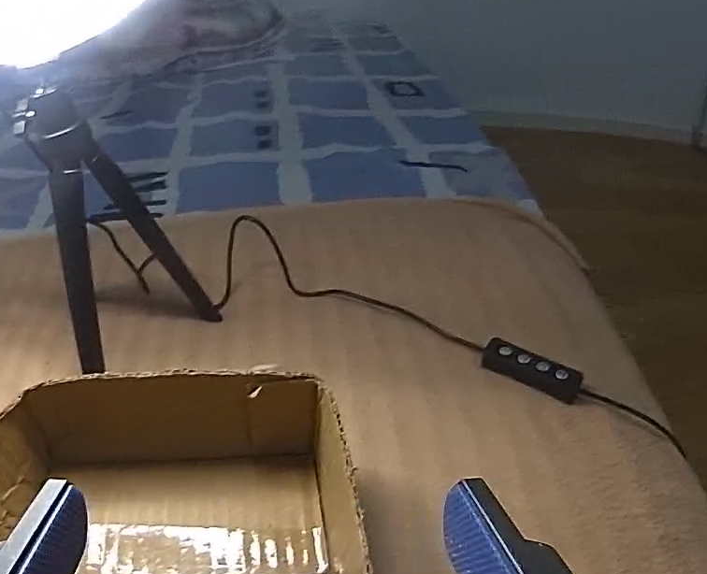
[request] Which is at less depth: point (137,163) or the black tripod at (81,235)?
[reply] The black tripod at (81,235)
